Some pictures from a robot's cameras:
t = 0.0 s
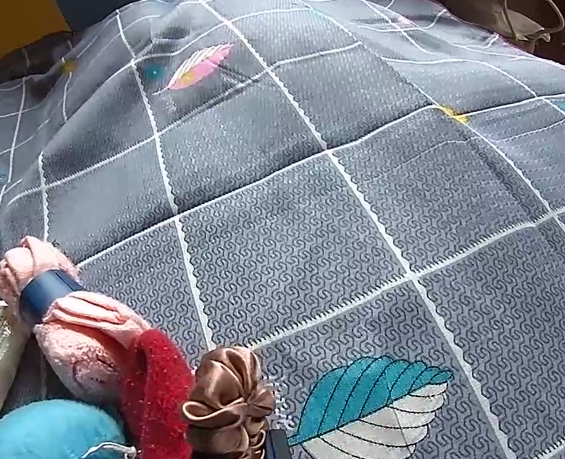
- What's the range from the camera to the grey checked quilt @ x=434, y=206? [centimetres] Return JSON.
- {"value_cm": 21.7}
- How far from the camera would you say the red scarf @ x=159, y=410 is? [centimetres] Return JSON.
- {"value_cm": 12.9}
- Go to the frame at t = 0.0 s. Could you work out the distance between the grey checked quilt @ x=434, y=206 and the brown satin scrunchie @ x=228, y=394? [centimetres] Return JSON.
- {"value_cm": 16.9}
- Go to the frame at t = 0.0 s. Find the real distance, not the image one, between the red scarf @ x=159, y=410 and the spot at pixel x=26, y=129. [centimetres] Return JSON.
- {"value_cm": 50.7}
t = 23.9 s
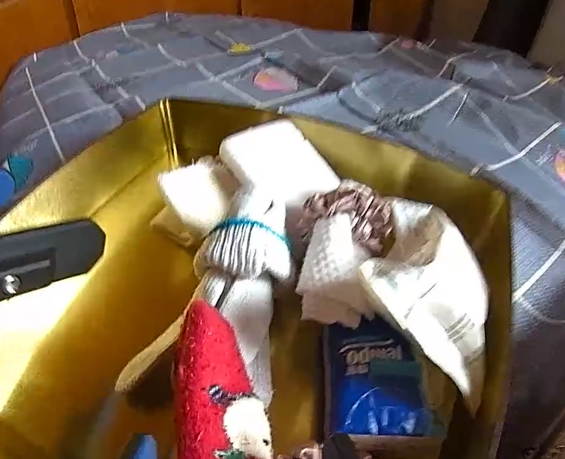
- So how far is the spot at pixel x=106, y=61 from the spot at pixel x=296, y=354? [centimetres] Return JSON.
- {"value_cm": 59.9}
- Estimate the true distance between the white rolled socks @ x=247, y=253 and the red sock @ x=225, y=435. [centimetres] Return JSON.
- {"value_cm": 8.7}
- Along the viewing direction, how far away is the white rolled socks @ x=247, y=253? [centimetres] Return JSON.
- {"value_cm": 18.6}
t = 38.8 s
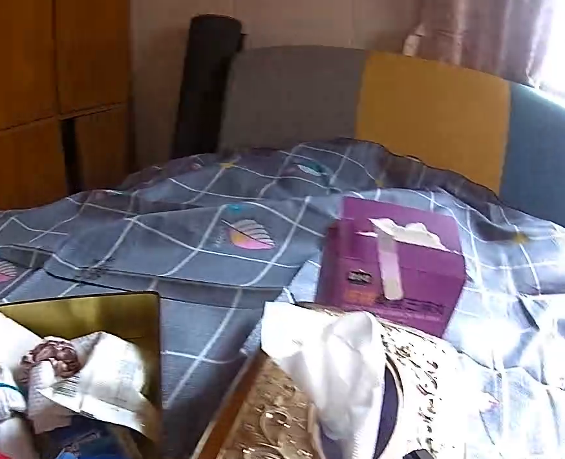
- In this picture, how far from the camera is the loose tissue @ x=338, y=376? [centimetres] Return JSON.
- {"value_cm": 14.8}
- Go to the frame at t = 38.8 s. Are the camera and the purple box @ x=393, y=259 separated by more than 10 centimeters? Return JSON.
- {"value": true}
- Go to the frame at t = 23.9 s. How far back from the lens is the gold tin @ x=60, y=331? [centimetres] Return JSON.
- {"value_cm": 20.7}
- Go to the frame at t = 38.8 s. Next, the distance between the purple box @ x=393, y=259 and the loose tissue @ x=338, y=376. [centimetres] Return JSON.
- {"value_cm": 13.0}
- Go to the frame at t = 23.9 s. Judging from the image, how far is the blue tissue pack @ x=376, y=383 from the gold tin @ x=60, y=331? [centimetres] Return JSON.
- {"value_cm": 18.3}
